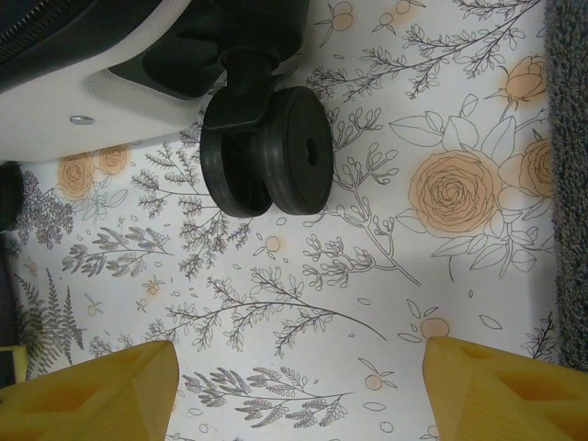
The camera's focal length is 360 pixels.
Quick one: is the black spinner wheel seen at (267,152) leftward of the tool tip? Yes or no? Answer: yes
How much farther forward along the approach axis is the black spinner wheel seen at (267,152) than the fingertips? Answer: roughly 0.069 metres
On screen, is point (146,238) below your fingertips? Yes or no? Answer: no
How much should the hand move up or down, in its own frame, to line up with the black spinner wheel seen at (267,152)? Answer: 0.036 metres up
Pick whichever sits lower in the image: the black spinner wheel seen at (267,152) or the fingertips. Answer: the fingertips
